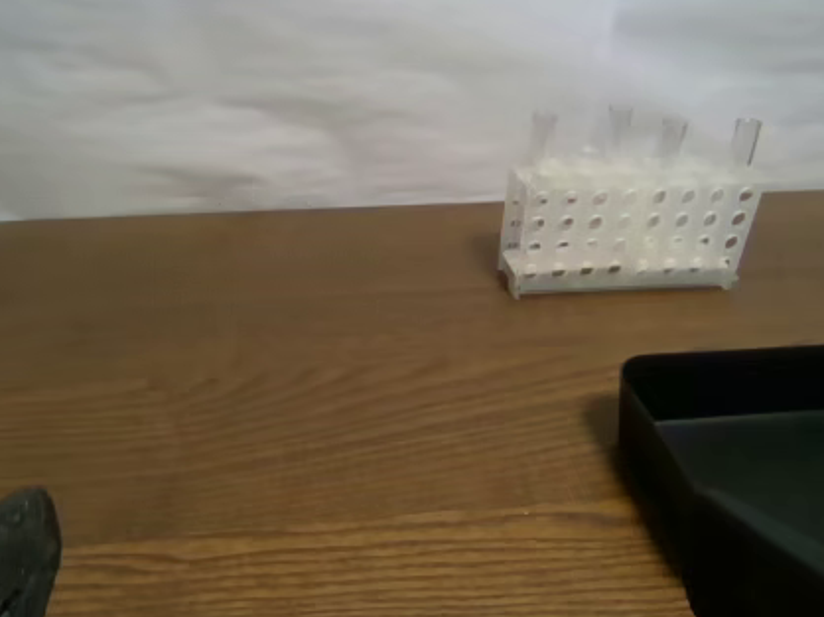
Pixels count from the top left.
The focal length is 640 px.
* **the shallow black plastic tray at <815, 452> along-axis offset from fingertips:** 8.4 inches.
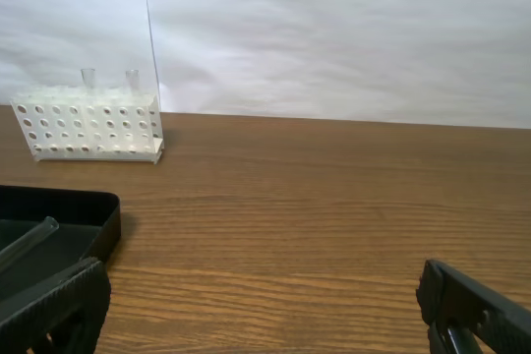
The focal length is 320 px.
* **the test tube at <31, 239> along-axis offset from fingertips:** 7.3 inches.
